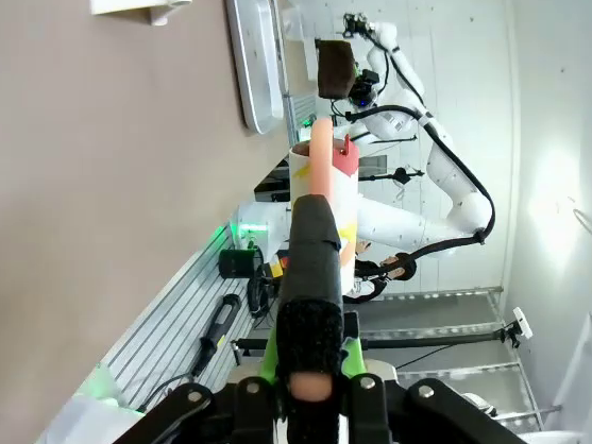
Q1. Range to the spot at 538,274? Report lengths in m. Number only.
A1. 3.25

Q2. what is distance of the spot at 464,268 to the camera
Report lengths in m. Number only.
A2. 4.24

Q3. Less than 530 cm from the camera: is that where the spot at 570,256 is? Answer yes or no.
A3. Yes.

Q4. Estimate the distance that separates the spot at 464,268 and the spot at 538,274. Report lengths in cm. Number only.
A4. 106

